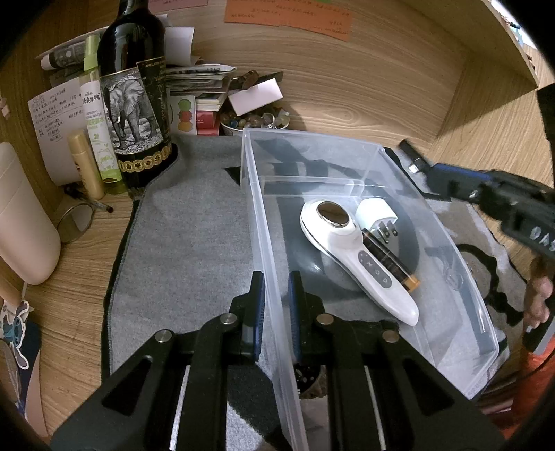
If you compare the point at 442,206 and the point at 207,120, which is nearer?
the point at 207,120

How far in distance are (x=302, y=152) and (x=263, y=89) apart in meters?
0.13

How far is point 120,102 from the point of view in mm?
126

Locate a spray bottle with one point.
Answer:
(99, 115)

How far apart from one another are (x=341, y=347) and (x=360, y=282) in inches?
4.73

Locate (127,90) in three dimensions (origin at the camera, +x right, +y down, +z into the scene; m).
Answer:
(-0.130, -0.116, 0.122)

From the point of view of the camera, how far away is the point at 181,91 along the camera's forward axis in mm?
202

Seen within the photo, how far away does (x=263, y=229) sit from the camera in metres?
0.11

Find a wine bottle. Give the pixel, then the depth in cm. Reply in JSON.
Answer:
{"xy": [133, 93], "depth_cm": 12.8}

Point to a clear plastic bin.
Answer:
[461, 288]

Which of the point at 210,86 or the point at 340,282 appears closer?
the point at 340,282

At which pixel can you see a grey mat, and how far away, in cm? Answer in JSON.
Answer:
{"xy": [187, 250], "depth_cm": 18.2}

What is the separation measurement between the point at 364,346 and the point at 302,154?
0.645 ft

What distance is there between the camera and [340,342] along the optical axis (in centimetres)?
6.3

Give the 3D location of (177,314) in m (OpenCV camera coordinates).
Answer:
(-0.078, 0.070, 0.142)

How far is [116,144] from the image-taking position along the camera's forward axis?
155mm

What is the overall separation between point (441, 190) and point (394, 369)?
0.12 metres

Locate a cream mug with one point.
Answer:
(24, 222)

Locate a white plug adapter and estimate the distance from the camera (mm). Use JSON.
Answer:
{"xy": [376, 216], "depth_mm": 198}

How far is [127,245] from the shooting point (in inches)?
6.75

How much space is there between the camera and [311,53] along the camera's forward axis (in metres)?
0.27

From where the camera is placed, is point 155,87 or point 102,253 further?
point 102,253

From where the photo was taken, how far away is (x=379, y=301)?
155 millimetres
